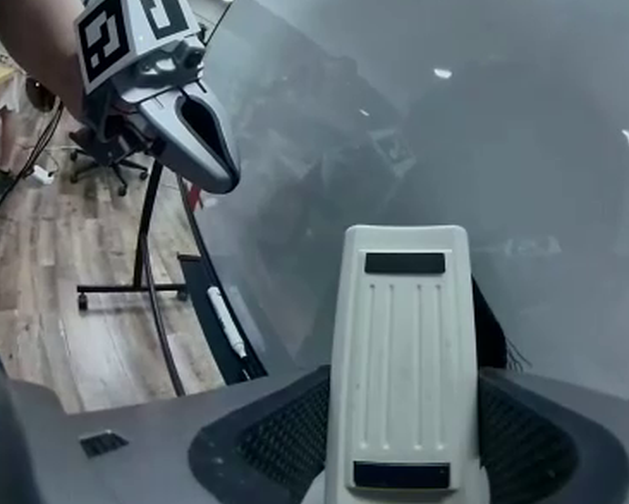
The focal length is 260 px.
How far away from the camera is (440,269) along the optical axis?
91 mm

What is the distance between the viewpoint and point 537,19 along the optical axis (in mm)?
103

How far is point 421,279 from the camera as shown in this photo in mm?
93

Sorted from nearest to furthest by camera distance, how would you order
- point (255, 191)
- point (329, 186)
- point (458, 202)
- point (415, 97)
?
point (458, 202) → point (415, 97) → point (329, 186) → point (255, 191)

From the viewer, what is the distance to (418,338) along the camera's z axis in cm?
8.7

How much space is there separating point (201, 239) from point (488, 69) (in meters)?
0.49

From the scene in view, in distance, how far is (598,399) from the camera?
0.03 metres

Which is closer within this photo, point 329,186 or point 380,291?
point 380,291

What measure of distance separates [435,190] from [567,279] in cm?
10.8

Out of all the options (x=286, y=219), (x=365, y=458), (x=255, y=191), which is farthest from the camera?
(x=255, y=191)

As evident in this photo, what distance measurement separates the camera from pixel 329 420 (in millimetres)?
86

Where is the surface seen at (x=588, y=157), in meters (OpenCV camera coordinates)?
(0.154, -0.057, 0.090)

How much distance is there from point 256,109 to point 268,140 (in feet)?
0.27

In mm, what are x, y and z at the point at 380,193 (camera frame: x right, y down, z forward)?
(52, -48, 205)

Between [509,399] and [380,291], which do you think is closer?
[509,399]

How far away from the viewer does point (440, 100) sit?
16.6 centimetres

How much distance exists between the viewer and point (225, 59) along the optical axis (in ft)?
1.80

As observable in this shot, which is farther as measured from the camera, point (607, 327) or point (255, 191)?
point (255, 191)

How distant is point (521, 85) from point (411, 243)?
0.15m

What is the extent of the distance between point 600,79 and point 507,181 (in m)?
0.10

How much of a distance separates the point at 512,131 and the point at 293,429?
7.69 inches

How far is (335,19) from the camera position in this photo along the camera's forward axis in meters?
0.27

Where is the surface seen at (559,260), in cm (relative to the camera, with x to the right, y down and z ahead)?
(13.8, 0.6, 10.6)
